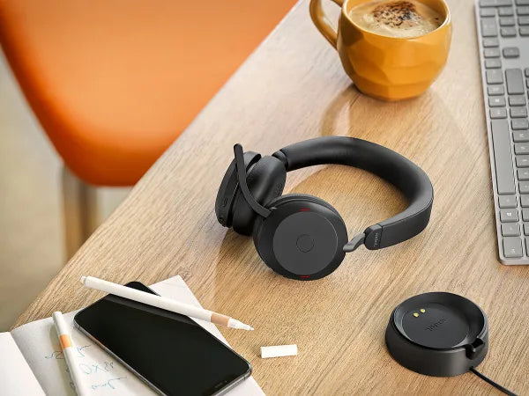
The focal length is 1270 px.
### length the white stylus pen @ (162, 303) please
13.3 cm.

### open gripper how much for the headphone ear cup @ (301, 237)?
6.8 cm.

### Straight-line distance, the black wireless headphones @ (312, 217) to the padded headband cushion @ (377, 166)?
13.6 cm.

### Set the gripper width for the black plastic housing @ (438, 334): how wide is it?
7.4 cm.

